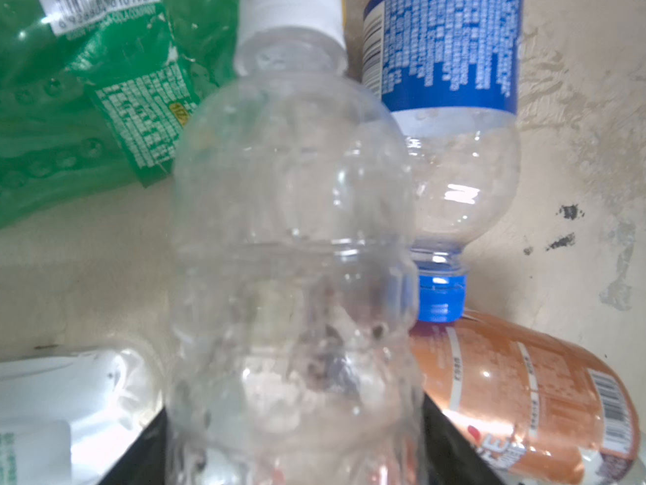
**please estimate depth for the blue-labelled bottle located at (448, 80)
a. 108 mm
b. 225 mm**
a

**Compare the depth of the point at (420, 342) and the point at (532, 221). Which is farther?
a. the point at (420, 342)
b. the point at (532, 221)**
b

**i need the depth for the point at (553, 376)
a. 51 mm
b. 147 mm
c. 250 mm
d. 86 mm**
b

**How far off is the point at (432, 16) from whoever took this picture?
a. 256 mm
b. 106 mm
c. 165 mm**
b

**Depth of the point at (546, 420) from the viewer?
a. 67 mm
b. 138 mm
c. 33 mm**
b

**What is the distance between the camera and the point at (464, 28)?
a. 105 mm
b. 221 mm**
a

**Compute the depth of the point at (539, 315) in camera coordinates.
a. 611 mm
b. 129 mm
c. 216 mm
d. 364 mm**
c

